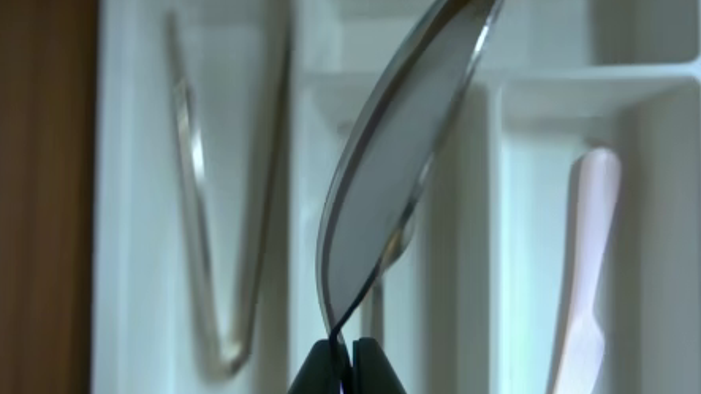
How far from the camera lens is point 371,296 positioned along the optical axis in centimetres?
31.2

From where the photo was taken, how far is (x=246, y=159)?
32.2 cm

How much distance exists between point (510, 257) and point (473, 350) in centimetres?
5.8

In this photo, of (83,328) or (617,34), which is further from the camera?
(83,328)

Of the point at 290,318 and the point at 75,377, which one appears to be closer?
the point at 290,318

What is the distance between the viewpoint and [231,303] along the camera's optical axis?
1.056 ft

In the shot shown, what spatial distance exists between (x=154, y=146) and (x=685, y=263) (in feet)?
0.984

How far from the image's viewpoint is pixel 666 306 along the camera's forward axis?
0.887 ft

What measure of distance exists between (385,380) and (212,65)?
287 millimetres

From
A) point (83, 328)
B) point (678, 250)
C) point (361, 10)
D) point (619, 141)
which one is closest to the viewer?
point (678, 250)

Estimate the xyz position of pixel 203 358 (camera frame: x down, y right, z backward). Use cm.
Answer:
(10.1, -9.2, -32.4)

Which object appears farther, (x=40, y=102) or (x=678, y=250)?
(x=40, y=102)

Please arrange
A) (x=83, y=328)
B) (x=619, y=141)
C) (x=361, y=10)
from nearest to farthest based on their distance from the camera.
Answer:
(x=619, y=141) < (x=361, y=10) < (x=83, y=328)

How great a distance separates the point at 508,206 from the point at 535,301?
57 mm

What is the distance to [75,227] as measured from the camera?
1.115ft

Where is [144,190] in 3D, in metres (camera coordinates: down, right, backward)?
(-0.004, -0.122, -0.303)

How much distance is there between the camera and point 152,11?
310 mm

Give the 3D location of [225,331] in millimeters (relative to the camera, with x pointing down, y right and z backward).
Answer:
(84, -78, -322)

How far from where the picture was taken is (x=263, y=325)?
320 millimetres

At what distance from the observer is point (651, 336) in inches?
11.08

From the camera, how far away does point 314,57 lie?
0.276 metres

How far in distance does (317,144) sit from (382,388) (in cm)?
23.7

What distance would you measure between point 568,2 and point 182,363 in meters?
0.323
